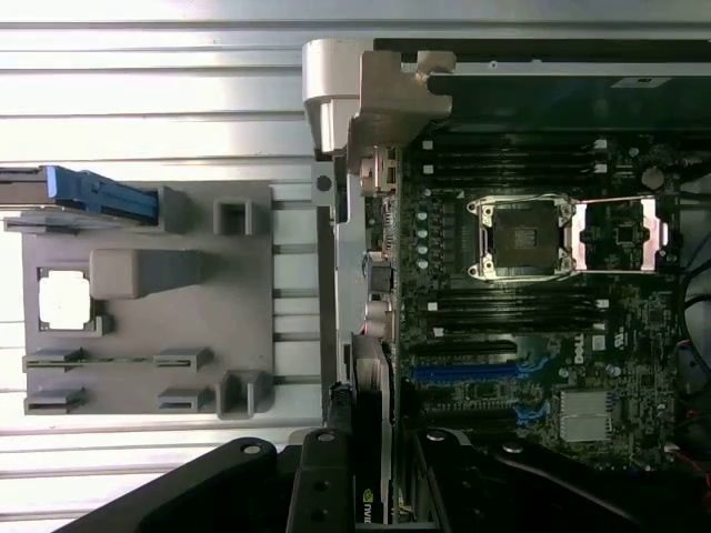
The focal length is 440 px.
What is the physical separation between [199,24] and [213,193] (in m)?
0.15

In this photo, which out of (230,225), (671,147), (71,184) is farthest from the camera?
(671,147)

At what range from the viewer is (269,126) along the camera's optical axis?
0.39 meters

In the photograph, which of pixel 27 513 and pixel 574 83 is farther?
pixel 27 513

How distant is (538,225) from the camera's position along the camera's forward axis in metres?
0.38

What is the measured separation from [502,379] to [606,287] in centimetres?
12.3

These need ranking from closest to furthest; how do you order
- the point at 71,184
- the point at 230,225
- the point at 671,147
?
the point at 71,184 → the point at 230,225 → the point at 671,147

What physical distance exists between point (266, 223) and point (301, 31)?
0.17m

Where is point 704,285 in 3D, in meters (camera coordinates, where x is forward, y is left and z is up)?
(0.403, -0.327, -0.013)

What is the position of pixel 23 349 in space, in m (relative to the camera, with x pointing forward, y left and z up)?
(0.393, 0.300, -0.071)

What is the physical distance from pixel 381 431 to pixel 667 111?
345 mm

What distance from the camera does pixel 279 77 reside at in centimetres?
38.8

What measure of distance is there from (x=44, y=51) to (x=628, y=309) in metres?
0.57

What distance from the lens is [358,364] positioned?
0.480 ft

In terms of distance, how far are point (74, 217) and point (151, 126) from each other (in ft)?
0.45

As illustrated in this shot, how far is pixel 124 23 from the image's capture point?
384mm

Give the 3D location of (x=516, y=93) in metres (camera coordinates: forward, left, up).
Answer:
(0.266, -0.099, 0.109)

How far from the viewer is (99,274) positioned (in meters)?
0.25

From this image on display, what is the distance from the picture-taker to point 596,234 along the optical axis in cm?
38.4

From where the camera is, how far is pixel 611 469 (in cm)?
39.5

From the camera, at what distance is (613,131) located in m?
0.38

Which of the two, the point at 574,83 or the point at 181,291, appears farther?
the point at 181,291

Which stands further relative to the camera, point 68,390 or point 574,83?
point 68,390
